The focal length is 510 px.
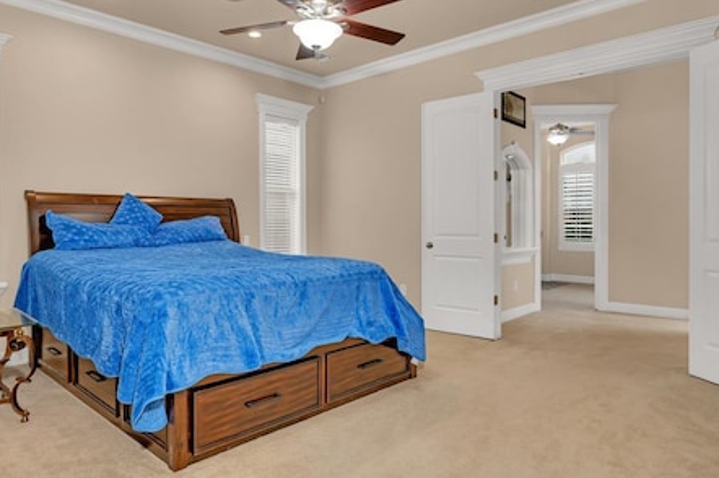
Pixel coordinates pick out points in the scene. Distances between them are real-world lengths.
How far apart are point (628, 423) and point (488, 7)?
3.31 metres

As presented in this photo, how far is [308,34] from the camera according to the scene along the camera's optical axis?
9.79 feet

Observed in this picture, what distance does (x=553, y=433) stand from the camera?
286 centimetres

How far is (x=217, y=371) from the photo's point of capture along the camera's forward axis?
2.37m

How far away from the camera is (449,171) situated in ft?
17.4

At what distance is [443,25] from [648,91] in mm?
3644

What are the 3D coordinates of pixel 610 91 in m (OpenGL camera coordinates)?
(3.28, 1.95, -7.29)

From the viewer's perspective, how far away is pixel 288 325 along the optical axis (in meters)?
2.76

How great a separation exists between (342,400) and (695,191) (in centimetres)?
289

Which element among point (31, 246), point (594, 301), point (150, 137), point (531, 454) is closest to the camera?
point (531, 454)

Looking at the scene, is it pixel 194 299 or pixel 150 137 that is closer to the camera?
pixel 194 299

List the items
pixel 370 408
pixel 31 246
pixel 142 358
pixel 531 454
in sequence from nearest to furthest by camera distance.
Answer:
pixel 142 358
pixel 531 454
pixel 370 408
pixel 31 246

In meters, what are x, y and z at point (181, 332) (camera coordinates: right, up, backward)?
(-0.82, -0.43, -2.27)

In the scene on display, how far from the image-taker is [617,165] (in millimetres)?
7256

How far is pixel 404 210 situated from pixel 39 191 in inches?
142

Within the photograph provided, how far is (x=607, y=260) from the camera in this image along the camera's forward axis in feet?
23.6

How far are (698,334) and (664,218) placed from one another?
337 cm

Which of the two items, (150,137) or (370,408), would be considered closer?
(370,408)

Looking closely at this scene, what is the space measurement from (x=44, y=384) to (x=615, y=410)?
3679 millimetres

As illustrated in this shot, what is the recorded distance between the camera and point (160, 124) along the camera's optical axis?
4731 mm

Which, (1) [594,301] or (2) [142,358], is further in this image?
(1) [594,301]

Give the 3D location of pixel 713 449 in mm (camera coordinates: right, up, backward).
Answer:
(1706, -1032, -2740)

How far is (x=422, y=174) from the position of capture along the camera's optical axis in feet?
18.2
